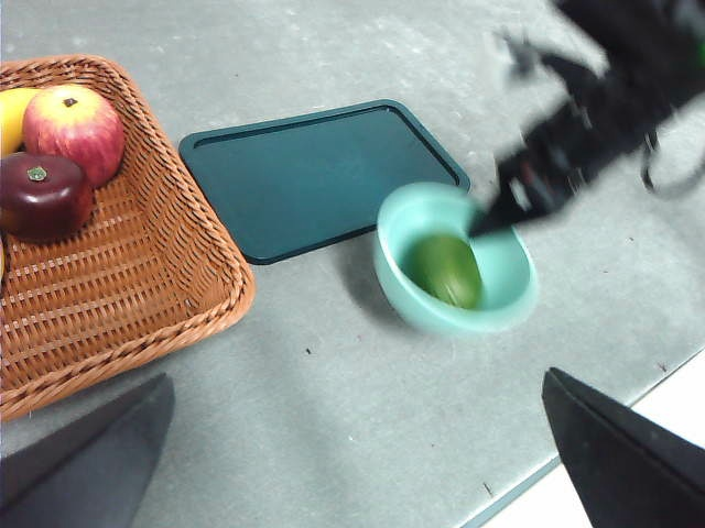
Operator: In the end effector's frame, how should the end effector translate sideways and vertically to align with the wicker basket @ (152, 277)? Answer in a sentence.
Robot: The gripper should go 157 millimeters to the left and 70 millimeters down.
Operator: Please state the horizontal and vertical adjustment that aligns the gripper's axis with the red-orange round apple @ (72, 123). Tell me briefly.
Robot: Move 208 millimeters to the left and 40 millimeters up.
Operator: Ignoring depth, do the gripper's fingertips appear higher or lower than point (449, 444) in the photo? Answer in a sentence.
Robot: In the photo, the gripper's fingertips appear higher than point (449, 444).
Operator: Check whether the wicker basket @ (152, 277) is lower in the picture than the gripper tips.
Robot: No.
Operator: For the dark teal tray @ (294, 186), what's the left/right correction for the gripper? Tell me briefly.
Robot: From here, 64 millimeters to the left.
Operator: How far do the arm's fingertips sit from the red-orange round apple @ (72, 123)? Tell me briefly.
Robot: It's 342 millimeters.
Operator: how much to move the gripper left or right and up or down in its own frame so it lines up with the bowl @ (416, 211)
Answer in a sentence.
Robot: Move the gripper 45 millimeters to the right and 31 millimeters down.
